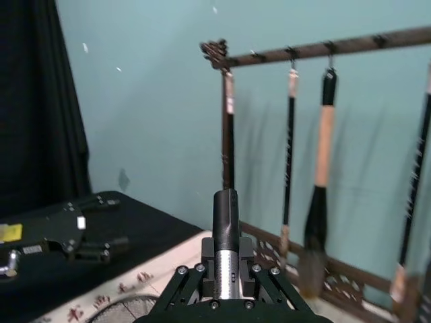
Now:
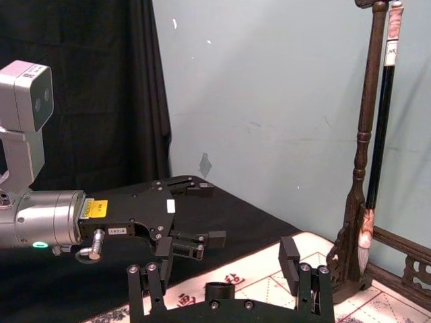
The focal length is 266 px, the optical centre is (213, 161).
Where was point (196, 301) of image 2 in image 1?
[110, 300]
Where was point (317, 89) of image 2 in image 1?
[205, 116]
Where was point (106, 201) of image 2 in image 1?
[20, 225]
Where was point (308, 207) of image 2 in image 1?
[207, 210]
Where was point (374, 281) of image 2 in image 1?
hidden
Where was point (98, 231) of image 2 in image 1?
[13, 251]
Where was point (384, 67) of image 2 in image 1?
[228, 114]
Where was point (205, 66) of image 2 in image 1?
[116, 90]
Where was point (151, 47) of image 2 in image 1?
[61, 67]
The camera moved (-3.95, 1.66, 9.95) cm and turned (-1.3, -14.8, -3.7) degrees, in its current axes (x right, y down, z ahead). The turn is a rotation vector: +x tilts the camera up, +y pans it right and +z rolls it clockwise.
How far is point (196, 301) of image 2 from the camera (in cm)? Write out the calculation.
Same point in image 1: (110, 300)
Lens distortion: small
With the camera's turn undone = (110, 300) rotated by (1.3, 14.8, 3.7) degrees = (176, 279)
Shift in y = 279 - 301 = -22 px
Pixels from centre = 279 - 161 = 118 px
Depth = (focal length * move down - pixels from centre * move ahead) / shift = (266 * 1.66 - 118 * 9.95) / (-22) = (441.56 - 1174.1) / (-22) = -732.54 / (-22) = 33.3 cm
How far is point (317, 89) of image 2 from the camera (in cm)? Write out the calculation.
Same point in image 1: (205, 116)
Lens distortion: small
With the camera's turn undone = (205, 116) rotated by (1.3, 14.8, 3.7) degrees = (278, 110)
Shift in x = 278 - 317 = -39 px
Pixels from centre = 278 - 213 = 65 px
Depth = (focal length * move right - pixels from centre * move ahead) / shift = (266 * (-3.95) - 65 * 9.95) / (-39) = (-1050.7 - 646.75) / (-39) = -1697.45 / (-39) = 43.5 cm
